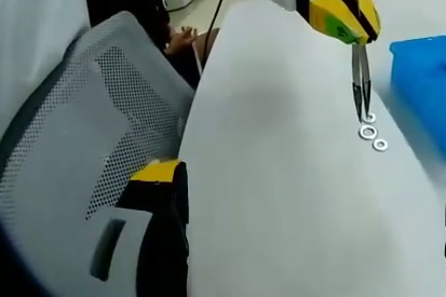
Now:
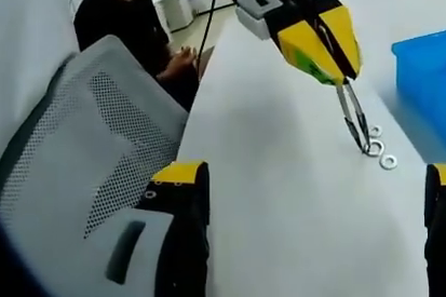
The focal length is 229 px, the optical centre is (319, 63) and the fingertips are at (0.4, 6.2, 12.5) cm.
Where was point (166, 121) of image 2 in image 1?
[174, 97]
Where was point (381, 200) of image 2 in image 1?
[372, 177]
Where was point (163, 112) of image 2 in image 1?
[171, 89]
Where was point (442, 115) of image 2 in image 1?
[430, 109]
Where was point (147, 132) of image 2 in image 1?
[154, 106]
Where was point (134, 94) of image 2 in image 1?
[143, 69]
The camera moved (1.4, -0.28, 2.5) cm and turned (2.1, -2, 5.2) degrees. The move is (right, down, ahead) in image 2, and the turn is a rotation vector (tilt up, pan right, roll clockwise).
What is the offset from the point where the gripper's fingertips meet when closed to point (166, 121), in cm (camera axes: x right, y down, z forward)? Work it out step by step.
Match in image 1: (174, 97)
Lens distortion: too large to triangulate
Depth ≈ 24.0 cm
Right of the camera ≈ -19.7 cm
Down from the camera ≈ 7.5 cm
From the fingertips = (right, down, depth) − fingertips = (-19.7, 7.5, 24.0) − (0.4, 6.2, 12.5) = (-20.1, 1.3, 11.5) cm
Between the fingers? no
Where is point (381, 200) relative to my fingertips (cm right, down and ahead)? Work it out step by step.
Match in image 1: (372, 177)
Lens distortion: too large to triangulate
Depth ≈ 14.5 cm
Right of the camera ≈ 4.6 cm
Down from the camera ≈ 10.3 cm
From the fingertips = (right, down, depth) − fingertips = (4.6, 10.3, 14.5) − (0.4, 6.2, 12.5) = (4.2, 4.1, 2.0) cm
Between the fingers? no
